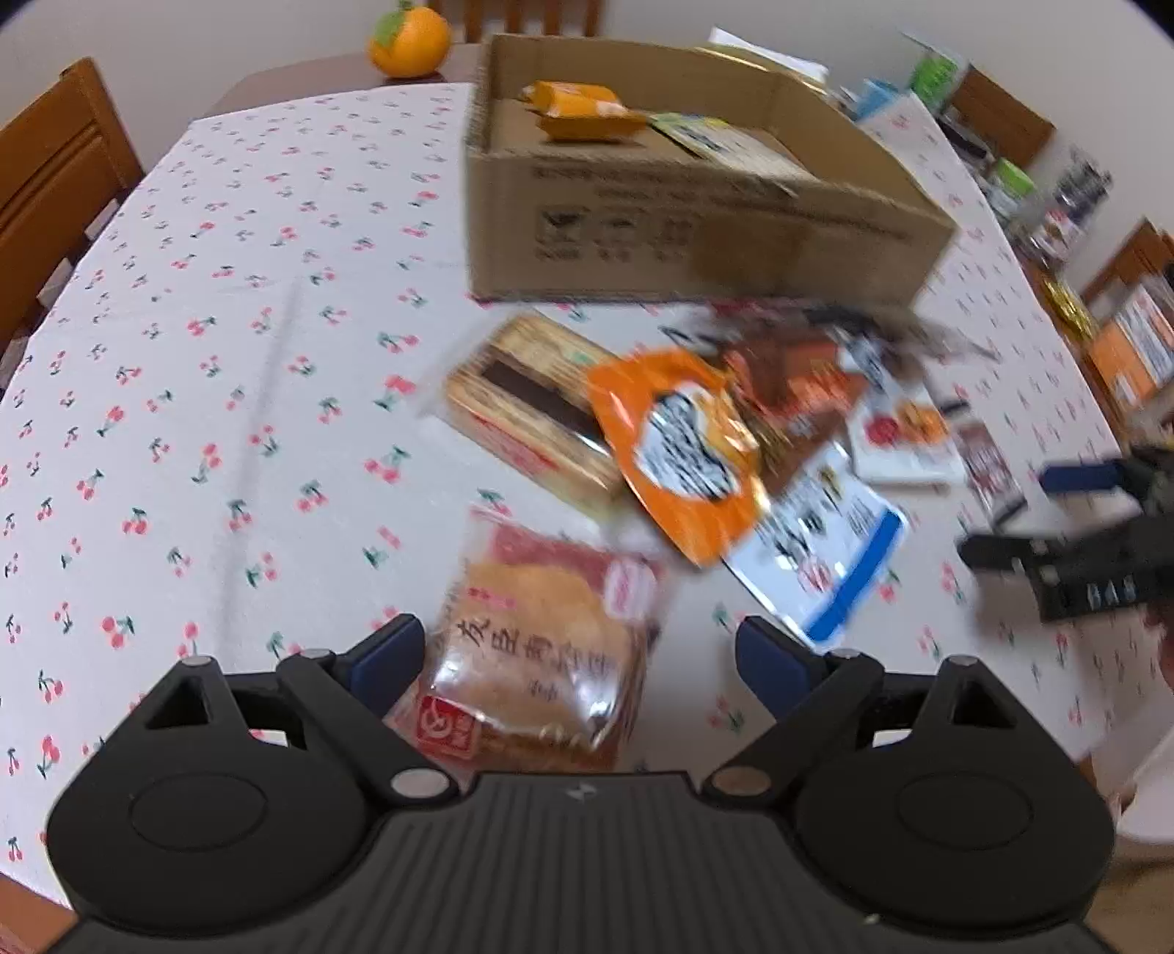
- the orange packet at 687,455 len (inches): 3
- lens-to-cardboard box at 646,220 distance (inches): 8
